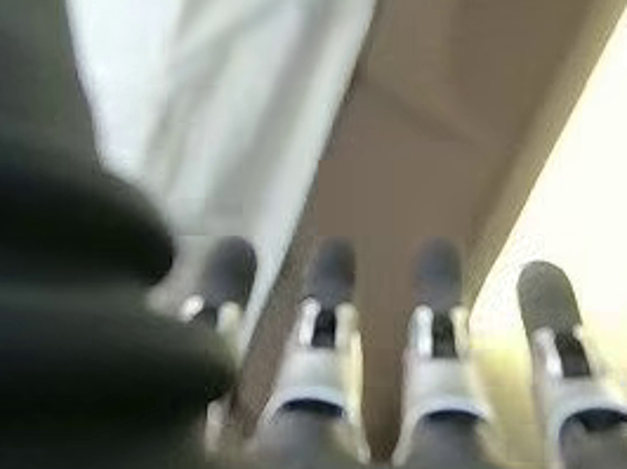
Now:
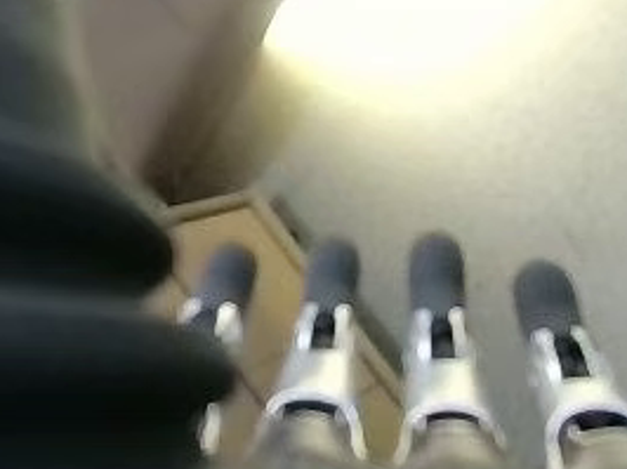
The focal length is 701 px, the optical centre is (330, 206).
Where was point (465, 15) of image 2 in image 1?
out of view
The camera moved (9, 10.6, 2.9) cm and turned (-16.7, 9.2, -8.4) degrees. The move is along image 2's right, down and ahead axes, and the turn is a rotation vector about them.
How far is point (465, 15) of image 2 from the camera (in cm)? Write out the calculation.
In image 1: out of view, so can't triangulate
Depth by eye ≈ 68.7 cm
